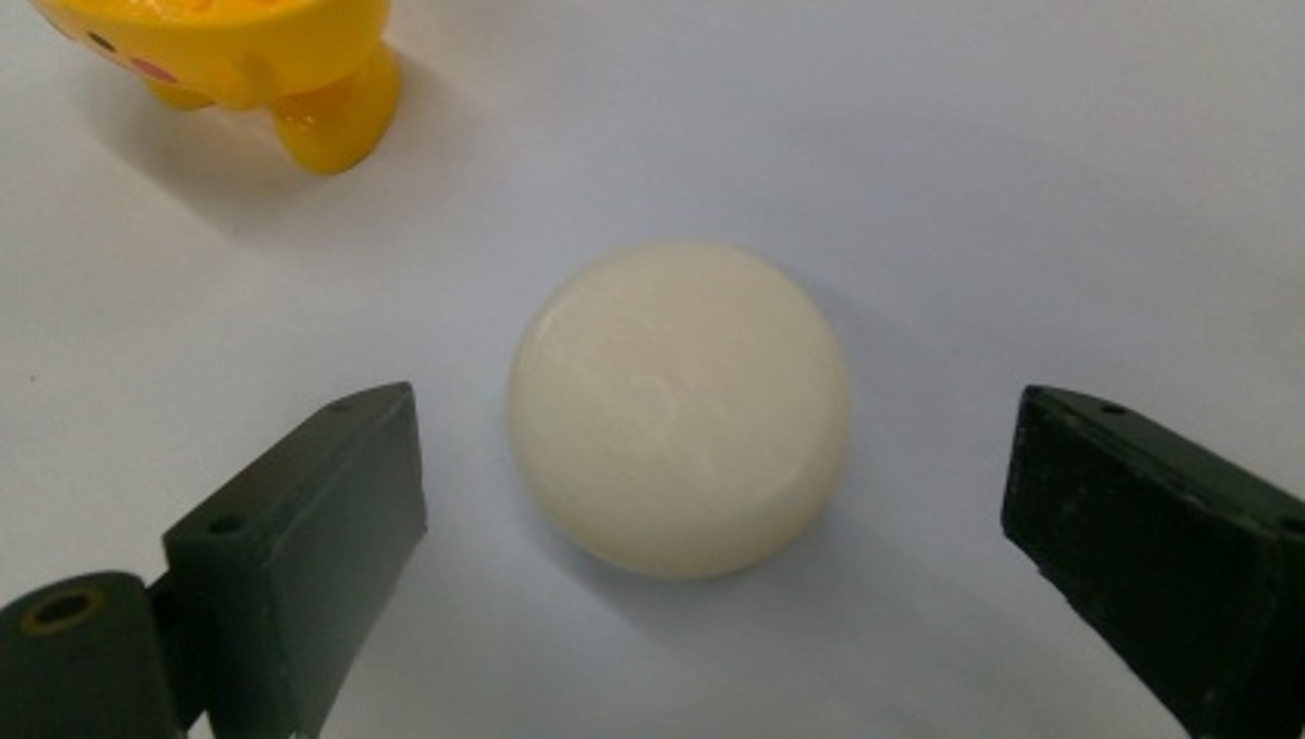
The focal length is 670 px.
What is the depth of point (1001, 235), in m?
0.171
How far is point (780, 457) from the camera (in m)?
0.119
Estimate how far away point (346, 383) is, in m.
0.171
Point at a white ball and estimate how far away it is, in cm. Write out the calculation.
Location: (678, 404)
Endpoints: (509, 411), (847, 411)
Apparent size = 847 - 509 = 338 px
Physical size ~ 6.4 cm
Distance = focal length * physical size / apparent size = 670 * 6.4 / 338 = 12.7 cm
